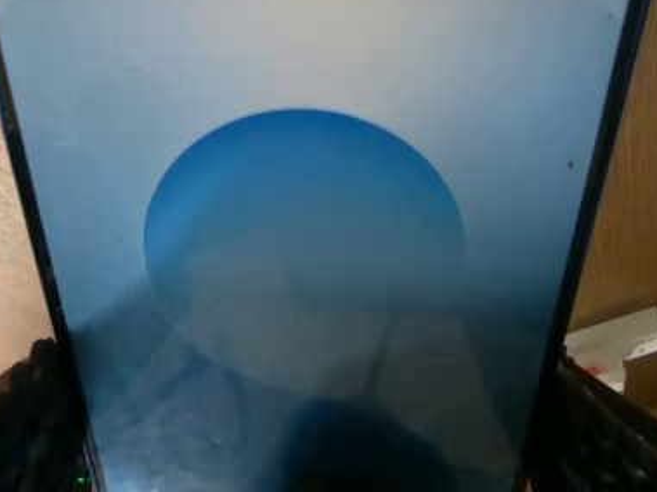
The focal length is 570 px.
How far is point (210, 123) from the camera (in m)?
0.072
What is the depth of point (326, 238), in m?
0.078
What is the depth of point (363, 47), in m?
0.068
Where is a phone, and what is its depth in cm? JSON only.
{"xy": [311, 51], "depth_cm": 6.9}
